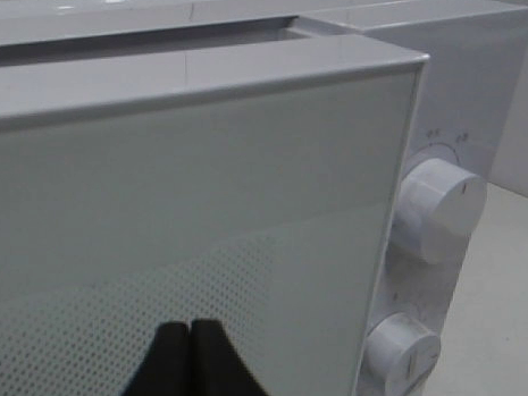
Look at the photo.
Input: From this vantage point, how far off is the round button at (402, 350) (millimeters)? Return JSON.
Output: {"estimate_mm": 234}
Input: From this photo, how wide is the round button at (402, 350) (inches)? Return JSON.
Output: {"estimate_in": 1.2}
